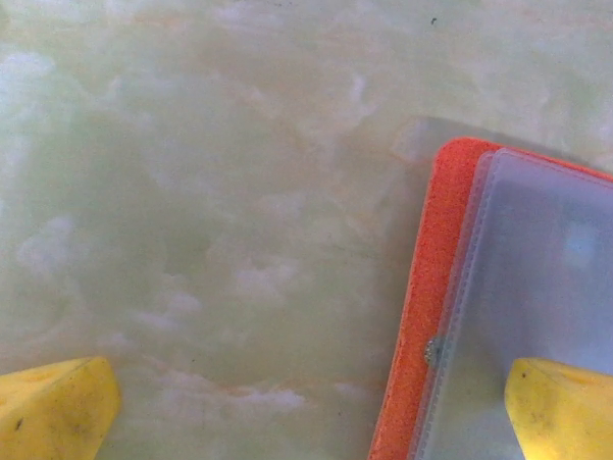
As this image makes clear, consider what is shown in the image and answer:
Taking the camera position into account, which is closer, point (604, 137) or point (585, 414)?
point (585, 414)

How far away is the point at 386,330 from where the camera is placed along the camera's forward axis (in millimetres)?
105

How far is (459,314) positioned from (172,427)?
75 mm

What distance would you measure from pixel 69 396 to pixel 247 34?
90mm

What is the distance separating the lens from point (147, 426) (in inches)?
3.74

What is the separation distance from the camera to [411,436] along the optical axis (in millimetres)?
101

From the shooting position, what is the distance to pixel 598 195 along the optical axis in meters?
0.101

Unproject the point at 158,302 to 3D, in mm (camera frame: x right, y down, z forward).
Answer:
(-35, 17, 95)

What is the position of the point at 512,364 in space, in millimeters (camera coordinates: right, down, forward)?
(51, 34, 100)

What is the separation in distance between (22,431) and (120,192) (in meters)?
0.051

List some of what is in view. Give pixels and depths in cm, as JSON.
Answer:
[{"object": "holder", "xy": [431, 321], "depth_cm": 9.9}]

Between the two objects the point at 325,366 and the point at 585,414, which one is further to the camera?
the point at 325,366

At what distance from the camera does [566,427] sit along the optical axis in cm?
7.2

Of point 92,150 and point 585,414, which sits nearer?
point 585,414

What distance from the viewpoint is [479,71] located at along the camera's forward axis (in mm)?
110

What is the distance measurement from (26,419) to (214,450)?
4.6 cm

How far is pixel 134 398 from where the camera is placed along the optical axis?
9.4 centimetres

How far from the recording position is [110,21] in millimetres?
94
